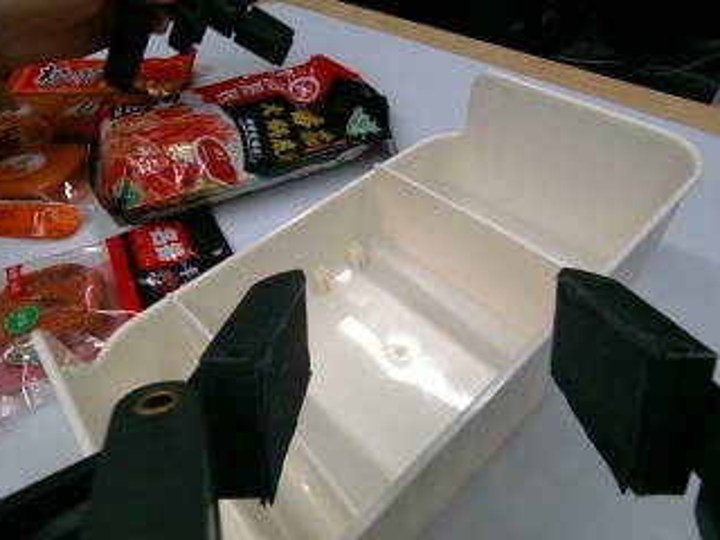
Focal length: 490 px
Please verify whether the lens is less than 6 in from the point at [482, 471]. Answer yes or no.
no
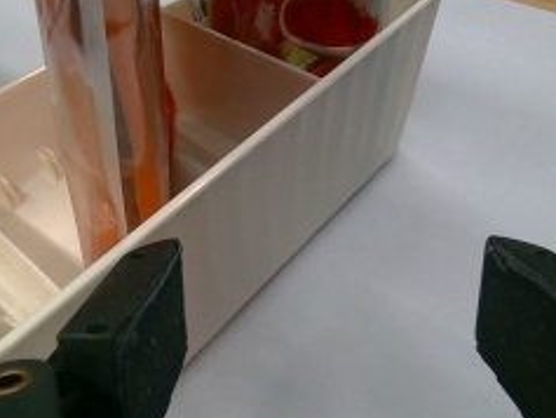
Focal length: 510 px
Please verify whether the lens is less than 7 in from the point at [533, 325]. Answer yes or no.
yes
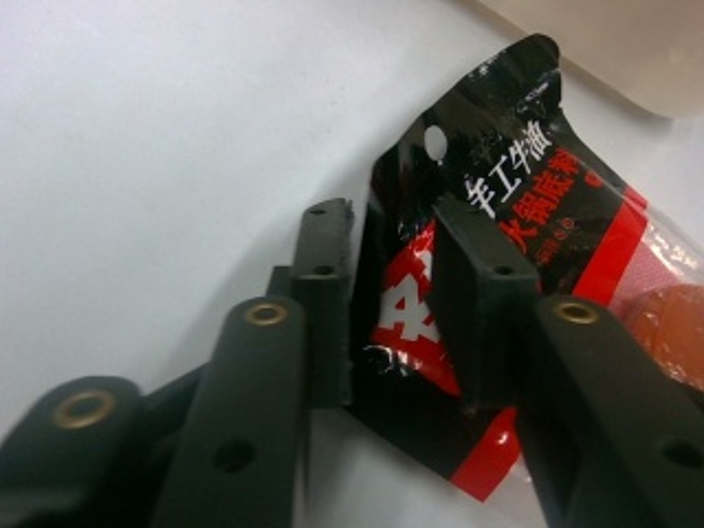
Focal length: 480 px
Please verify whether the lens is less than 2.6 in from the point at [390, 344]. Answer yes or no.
no
